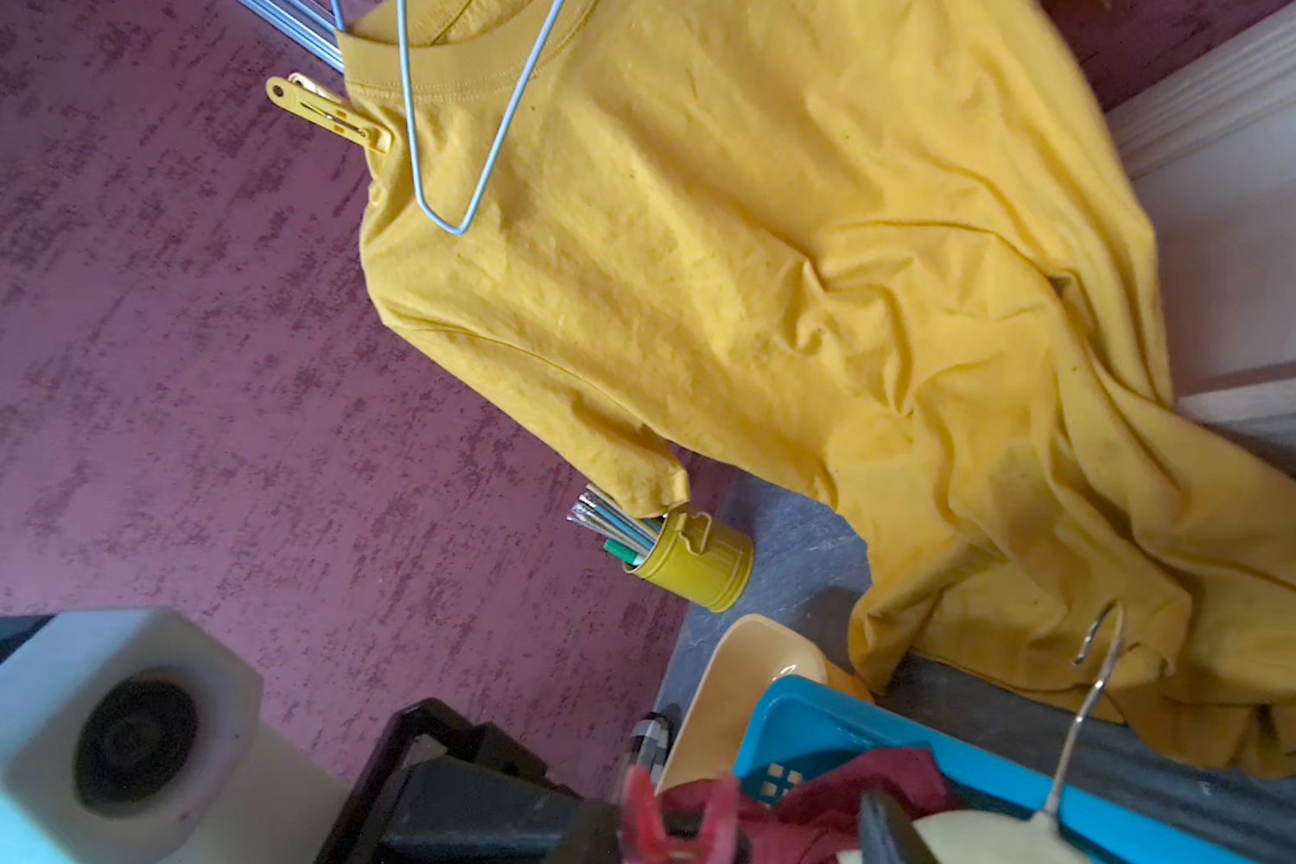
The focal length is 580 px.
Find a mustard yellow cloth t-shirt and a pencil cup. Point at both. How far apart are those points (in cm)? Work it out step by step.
Mustard yellow cloth t-shirt: at (805, 250), depth ≈ 38.5 cm
Pencil cup: at (702, 557), depth ≈ 61.4 cm
Offset across the image ≈ 22.4 cm
Depth offset = 61.4 - 38.5 = 22.9 cm
Total distance = √(offset across the image² + depth offset²) = √(22.4² + 22.9²) = 32.0 cm
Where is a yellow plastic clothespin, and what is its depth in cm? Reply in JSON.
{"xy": [293, 92], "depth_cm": 30.2}
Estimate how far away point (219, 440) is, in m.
0.578
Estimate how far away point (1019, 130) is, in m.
0.298
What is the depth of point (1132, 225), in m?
0.268
